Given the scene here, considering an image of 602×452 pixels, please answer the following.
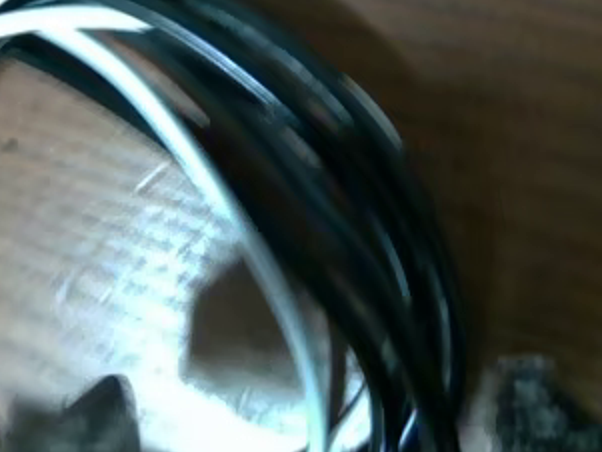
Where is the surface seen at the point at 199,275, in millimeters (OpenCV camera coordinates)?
(-17, 8, 108)

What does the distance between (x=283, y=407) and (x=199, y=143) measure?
46 millimetres

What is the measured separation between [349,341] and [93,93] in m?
0.055

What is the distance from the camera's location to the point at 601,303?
9.4 cm

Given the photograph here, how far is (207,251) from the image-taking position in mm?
107

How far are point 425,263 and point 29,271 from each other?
0.228 feet

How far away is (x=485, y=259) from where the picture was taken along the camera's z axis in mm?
97

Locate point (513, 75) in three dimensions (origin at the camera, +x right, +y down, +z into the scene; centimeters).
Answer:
(3.0, -2.1, 9.0)

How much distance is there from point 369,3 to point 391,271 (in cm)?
3.9

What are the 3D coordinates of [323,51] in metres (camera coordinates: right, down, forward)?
(0.003, -0.026, 0.095)

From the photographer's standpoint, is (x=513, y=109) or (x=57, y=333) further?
(x=57, y=333)

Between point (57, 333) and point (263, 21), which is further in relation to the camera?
point (57, 333)

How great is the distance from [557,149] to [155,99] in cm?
5.8

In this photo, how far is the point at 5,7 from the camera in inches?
3.79

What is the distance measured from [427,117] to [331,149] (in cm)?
1.5

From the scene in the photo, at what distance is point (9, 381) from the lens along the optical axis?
122 mm

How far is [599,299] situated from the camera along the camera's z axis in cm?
9.4

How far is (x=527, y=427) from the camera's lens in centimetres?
8.7

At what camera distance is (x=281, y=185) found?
9.7cm

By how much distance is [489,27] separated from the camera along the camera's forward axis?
0.294 ft
